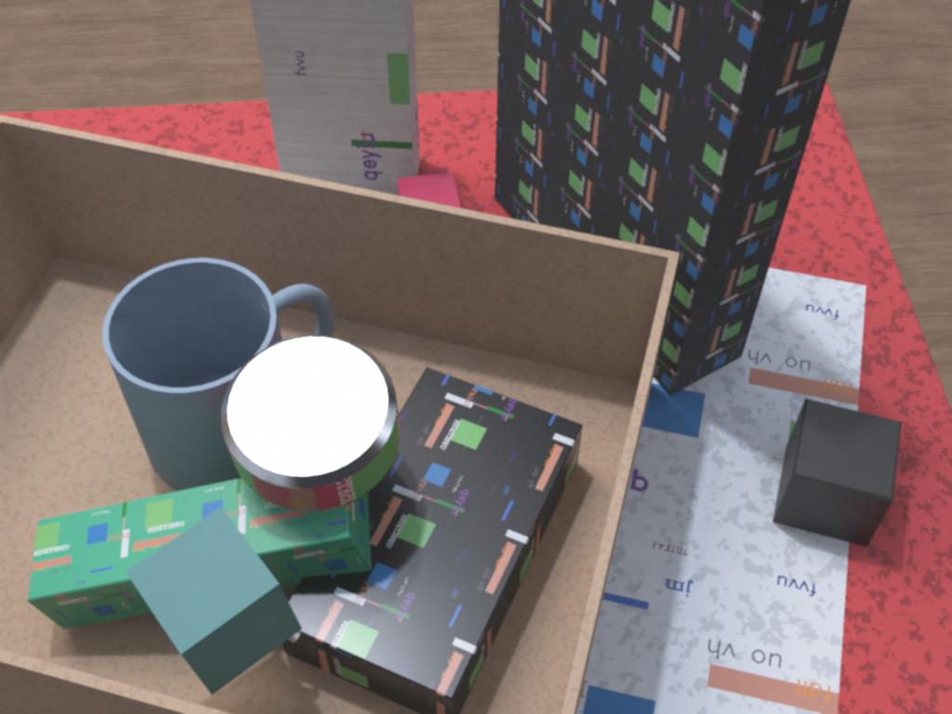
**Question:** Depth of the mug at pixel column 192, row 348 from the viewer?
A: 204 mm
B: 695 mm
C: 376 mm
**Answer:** B: 695 mm

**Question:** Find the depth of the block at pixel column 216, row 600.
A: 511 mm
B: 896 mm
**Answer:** A: 511 mm

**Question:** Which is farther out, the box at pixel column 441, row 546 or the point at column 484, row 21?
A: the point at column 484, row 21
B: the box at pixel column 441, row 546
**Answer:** A: the point at column 484, row 21

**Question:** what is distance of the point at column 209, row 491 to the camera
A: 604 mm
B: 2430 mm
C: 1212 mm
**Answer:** A: 604 mm

